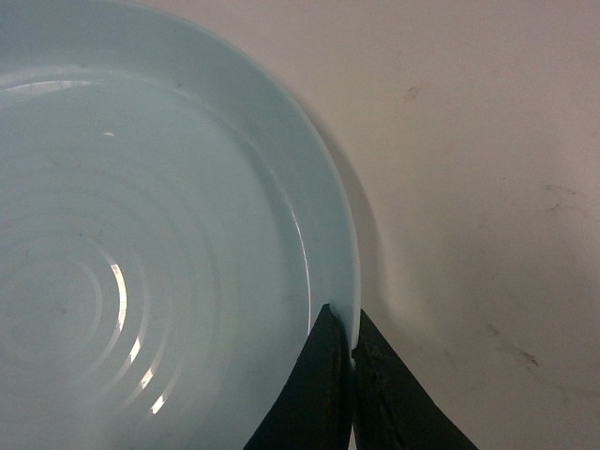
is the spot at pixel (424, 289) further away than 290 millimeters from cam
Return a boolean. False
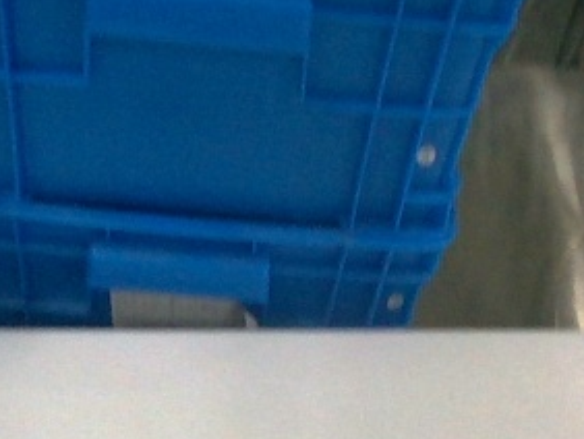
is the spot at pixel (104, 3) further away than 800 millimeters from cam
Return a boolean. False
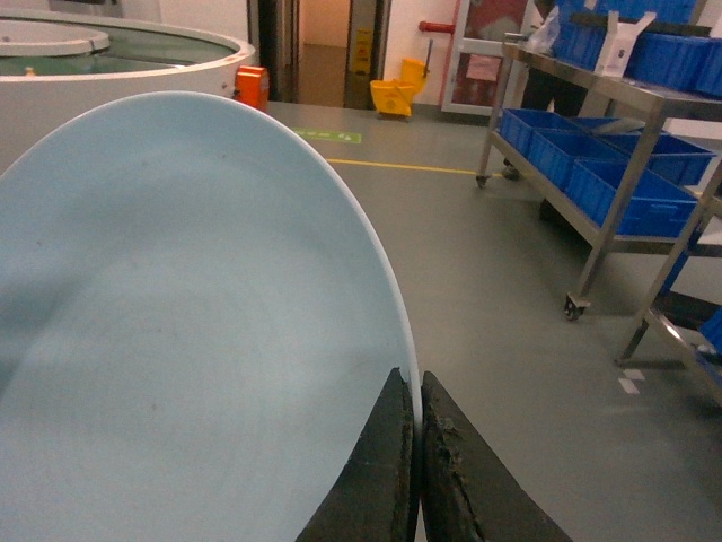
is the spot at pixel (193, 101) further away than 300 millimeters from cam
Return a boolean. False
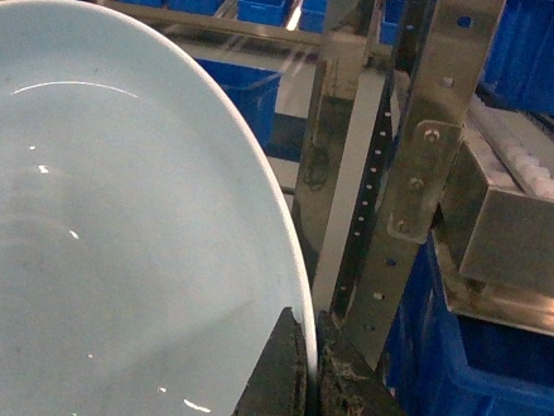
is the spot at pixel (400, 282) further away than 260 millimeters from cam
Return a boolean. True
